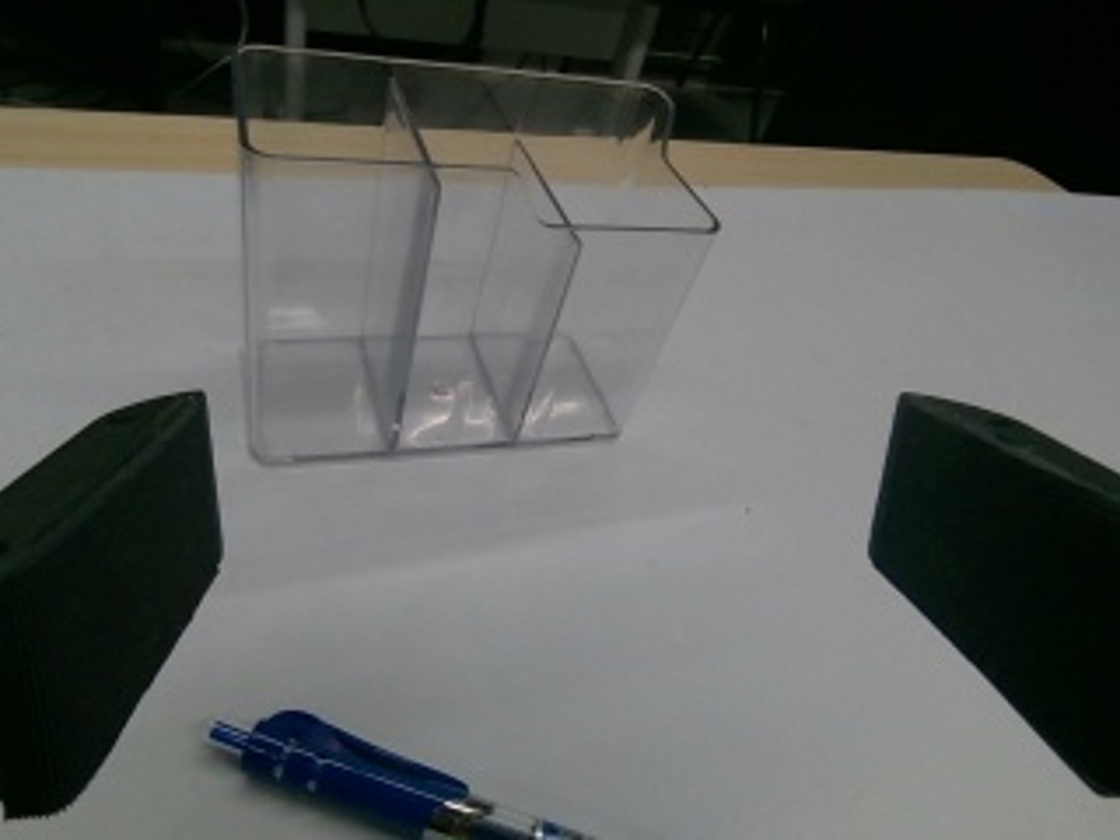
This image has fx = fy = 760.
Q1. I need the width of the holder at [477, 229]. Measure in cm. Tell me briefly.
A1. 13.0 cm, roughly.

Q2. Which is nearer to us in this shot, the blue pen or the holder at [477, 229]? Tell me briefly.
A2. The blue pen, by the look of it.

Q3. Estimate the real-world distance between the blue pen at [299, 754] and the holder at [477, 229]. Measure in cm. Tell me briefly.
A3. It comes to 13.6 cm.

